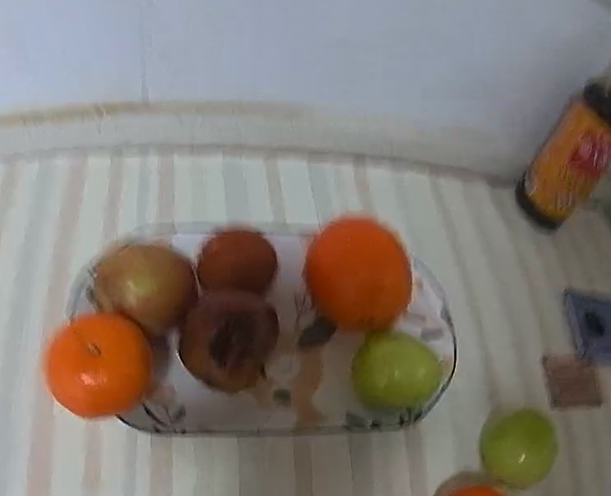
Need depth of the surface at (x=477, y=172) from the camera.
A: 0.520 m B: 3.616 m C: 0.993 m D: 1.895 m

A

Report the depth value at the surface at (x=303, y=211).
A: 0.709 m B: 1.157 m C: 0.435 m

C

Measure how far the surface at (x=194, y=48) and the surface at (x=232, y=246) are from each other.
A: 0.174 m B: 0.329 m

A

If you measured straight from the surface at (x=303, y=211) to the surface at (x=475, y=32) with a ruler, what would you get?
A: 0.427 m B: 0.225 m

B

From the camera, how far is the surface at (x=539, y=437)?
A: 0.151 m B: 0.310 m C: 0.074 m D: 0.036 m

B

quick q: the surface at (x=221, y=410) under 0.2 m from the cam?
A: No B: Yes

A

